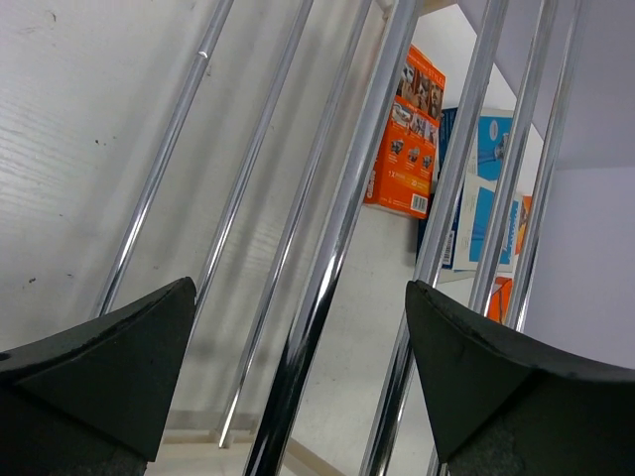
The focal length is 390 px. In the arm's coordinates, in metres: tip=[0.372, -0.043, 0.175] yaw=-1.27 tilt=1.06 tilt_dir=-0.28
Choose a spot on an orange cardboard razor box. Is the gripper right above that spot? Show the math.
Orange cardboard razor box: pixel (400, 183)
Going straight down, the gripper lands at: (146, 255)
Offset right in the picture ≈ 0.254 m
Offset up in the picture ≈ 0.062 m
Picture right, in the arm's axes = (cos(yaw), sin(yaw)) = (cos(-1.27), sin(-1.27)) = (0.296, -0.955)
Picture up, in the arm's axes = (-sin(yaw), cos(yaw)) = (0.955, 0.296)
Move = offset right × picture right + offset up × picture up = 0.254 × (0.296, -0.955) + 0.062 × (0.955, 0.296) = (0.134, -0.224) m
Goal = tip + move = (0.372, -0.043) + (0.134, -0.224) = (0.506, -0.267) m
Distance to move = √(0.134² + (-0.224)²) = 0.261 m
Lined up (within 0.02 m)? 0.261 ≥ 0.02, so no
